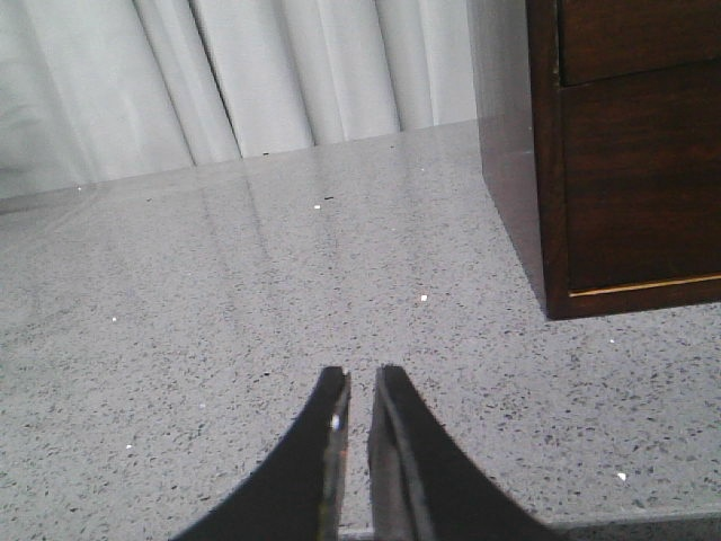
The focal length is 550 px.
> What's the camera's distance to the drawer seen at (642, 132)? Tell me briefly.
That's 242 mm.
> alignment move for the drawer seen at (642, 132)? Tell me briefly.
Correction is 124 mm to the right and 34 mm up.
